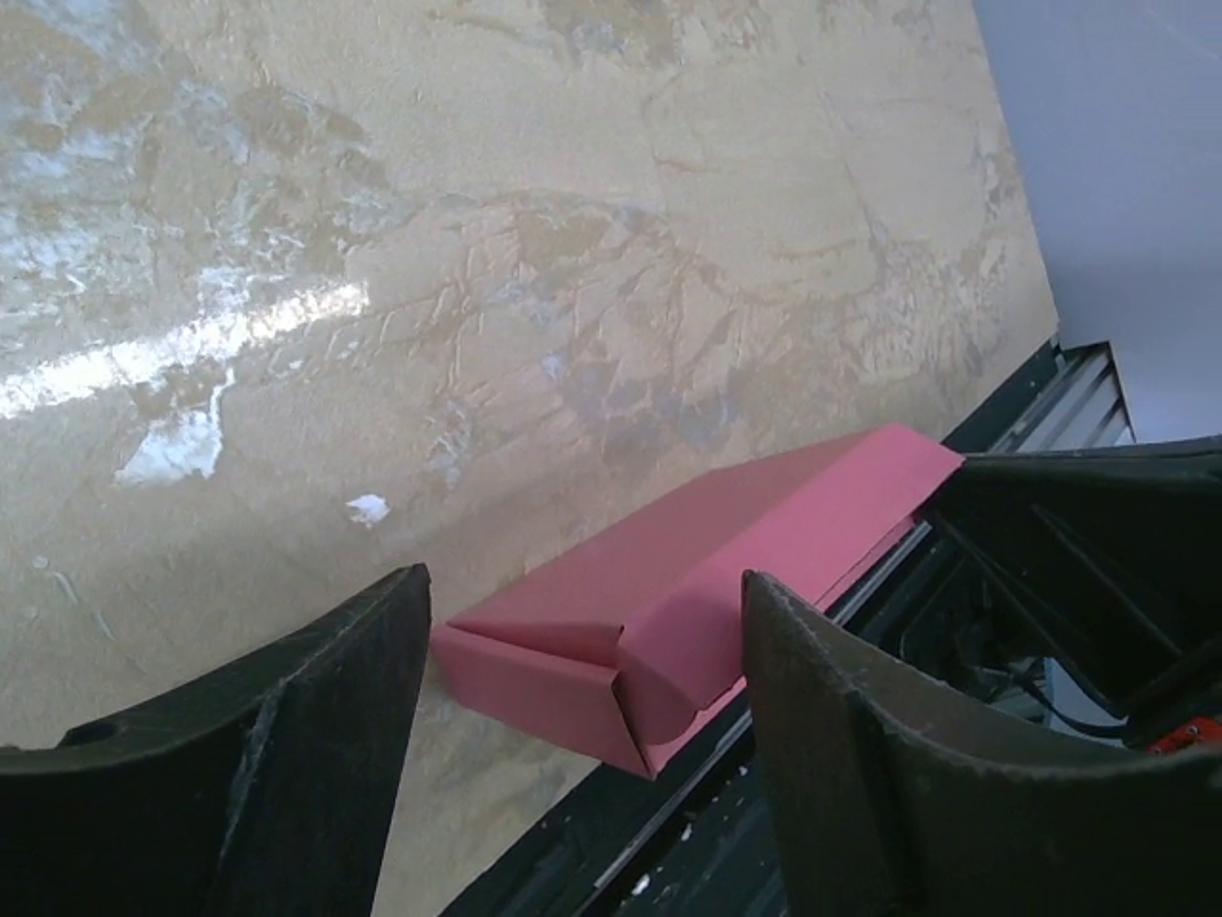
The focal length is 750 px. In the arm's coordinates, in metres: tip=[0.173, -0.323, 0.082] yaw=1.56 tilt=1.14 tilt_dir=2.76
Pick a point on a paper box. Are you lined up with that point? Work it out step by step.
Paper box: at (608, 654)
Spot straight below the gripper: (424, 588)
Error right in the image ≈ 0.013 m
Error up in the image ≈ -0.015 m
Image right, in the arm's axes = (cos(yaw), sin(yaw)) = (cos(1.56), sin(1.56)) = (0.011, 1.000)
Image up, in the arm's axes = (-sin(yaw), cos(yaw)) = (-1.000, 0.011)
Move = error right × image right + error up × image up = 0.013 × (0.011, 1.000) + (-0.015) × (-1.000, 0.011) = (0.015, 0.013) m
Goal = tip + move = (0.173, -0.323) + (0.015, 0.013) = (0.188, -0.310) m
Distance to move = √(0.015² + 0.013²) = 0.01985 m
Lined up (within 0.02 m)? 0.01985 < 0.02, so yes
